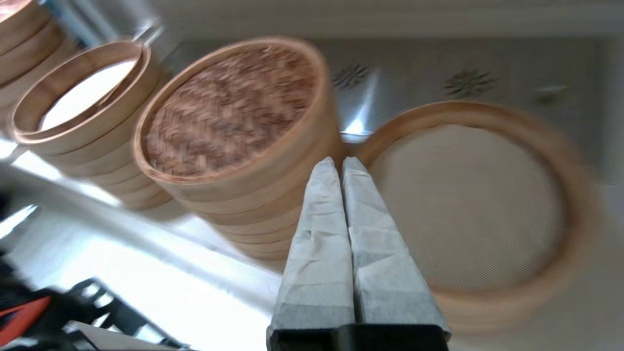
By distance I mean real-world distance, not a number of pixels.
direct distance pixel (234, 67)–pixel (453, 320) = 40 centimeters.
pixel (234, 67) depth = 43 centimeters.
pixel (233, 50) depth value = 44 centimeters.
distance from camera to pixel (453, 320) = 30 centimeters.
